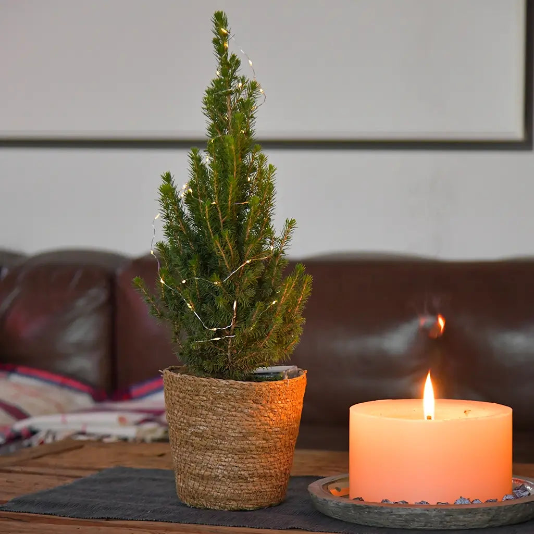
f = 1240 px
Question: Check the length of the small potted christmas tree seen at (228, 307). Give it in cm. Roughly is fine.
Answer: About 47 centimetres, I think.

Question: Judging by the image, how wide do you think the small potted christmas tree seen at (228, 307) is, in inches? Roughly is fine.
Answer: About 6 inches, judging by the image.

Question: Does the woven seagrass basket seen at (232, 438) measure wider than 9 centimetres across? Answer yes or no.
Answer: yes

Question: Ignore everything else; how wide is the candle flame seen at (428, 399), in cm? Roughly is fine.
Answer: Close to 1 centimetre.

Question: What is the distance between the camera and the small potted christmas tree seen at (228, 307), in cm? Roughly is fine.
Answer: Somewhere near 115 centimetres.

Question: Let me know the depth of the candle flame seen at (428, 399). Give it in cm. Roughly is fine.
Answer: Estimated at 113 centimetres.

